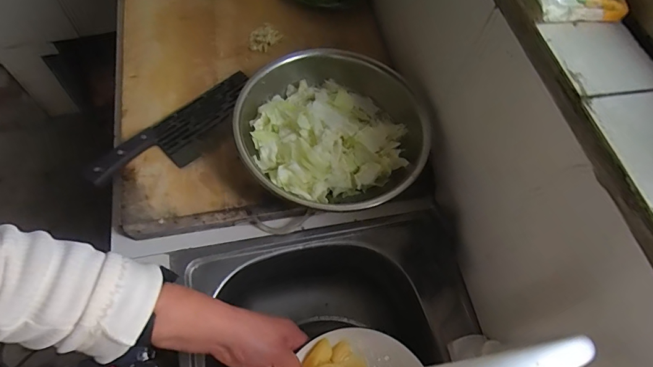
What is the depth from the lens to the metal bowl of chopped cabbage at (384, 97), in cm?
61.6
